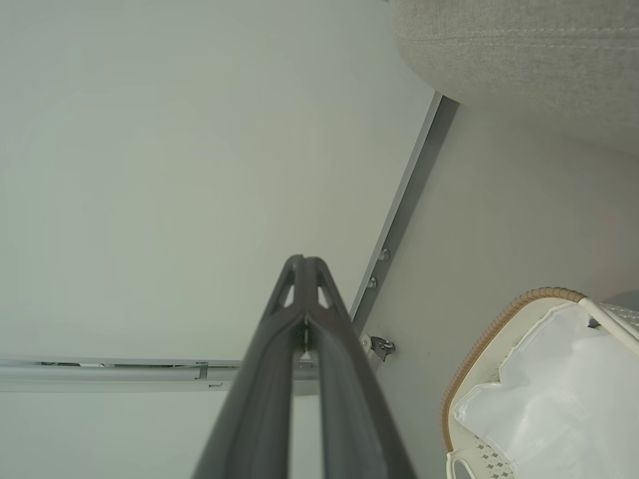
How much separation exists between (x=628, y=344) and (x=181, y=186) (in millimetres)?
734

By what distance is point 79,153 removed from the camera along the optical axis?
624mm

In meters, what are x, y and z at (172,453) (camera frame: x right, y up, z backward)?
(-0.385, -0.563, -0.775)

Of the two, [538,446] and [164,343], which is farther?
[164,343]

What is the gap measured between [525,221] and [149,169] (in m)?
0.729

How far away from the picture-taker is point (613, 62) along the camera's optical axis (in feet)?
0.557

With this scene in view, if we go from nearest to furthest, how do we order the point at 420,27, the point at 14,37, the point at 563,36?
the point at 563,36
the point at 420,27
the point at 14,37

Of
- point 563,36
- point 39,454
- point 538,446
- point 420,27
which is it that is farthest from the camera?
point 39,454

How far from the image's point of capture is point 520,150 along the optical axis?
2.040ft

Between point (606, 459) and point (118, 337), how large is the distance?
39.96 inches

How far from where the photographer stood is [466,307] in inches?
26.81

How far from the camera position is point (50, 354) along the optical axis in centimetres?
79.6

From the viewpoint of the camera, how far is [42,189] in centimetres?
62.8

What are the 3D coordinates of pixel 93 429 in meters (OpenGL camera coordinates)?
(-0.556, -0.468, -0.710)

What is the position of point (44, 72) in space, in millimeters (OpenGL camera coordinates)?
(-494, 303, -552)

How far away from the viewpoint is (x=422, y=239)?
850mm

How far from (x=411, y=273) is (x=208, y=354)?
63.8cm

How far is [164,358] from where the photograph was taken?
908 mm

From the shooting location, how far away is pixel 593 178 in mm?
489

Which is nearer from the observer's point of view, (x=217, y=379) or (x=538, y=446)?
(x=538, y=446)

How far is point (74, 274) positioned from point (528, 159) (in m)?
0.990

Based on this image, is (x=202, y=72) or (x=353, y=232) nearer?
(x=202, y=72)

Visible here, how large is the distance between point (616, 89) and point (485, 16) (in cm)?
11.1
